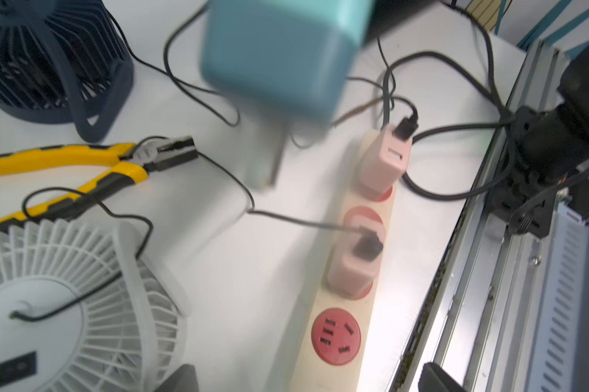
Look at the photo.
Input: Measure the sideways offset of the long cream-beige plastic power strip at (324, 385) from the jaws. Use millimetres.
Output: It's 12 millimetres right.
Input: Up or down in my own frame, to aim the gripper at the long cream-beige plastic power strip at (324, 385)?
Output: Shift down.
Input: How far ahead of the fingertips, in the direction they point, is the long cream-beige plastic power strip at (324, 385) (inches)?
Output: I'd say 1.9 inches.
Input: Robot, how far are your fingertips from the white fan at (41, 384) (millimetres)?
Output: Approximately 133 millimetres.
